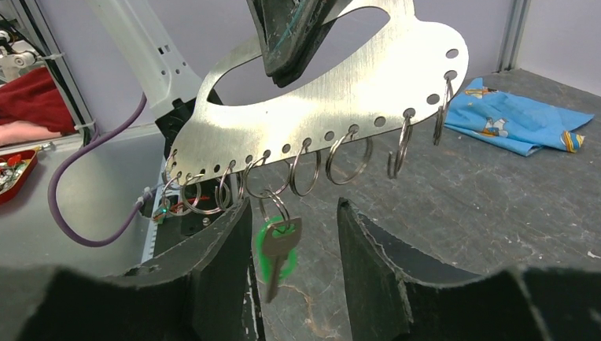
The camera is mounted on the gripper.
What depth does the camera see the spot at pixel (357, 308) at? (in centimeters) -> ~10.7cm
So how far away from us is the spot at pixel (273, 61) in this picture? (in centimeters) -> ~15.5cm
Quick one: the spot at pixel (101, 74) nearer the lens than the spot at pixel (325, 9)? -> no
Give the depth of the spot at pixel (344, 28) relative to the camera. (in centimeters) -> ~74.8cm
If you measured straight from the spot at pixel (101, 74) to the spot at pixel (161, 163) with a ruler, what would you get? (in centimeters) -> ~24.4cm
